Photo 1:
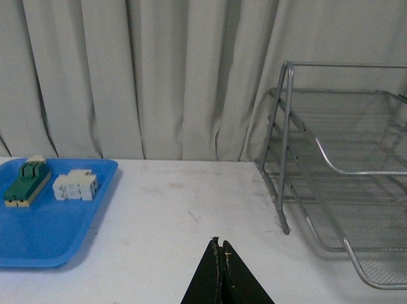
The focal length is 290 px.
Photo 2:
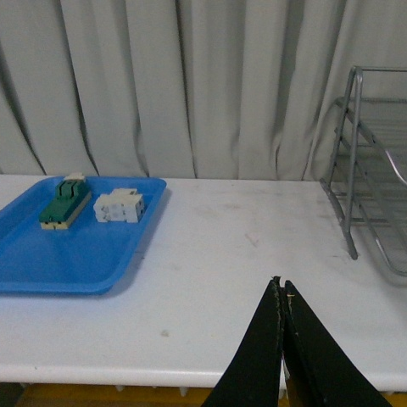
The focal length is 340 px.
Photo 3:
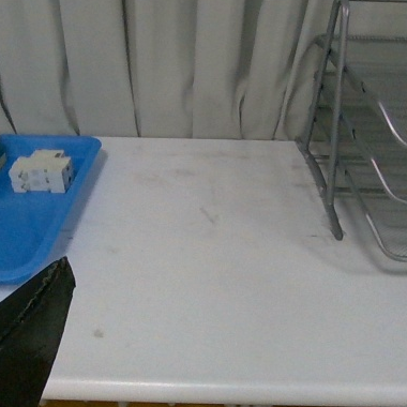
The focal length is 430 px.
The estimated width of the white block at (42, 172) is 3 inches.
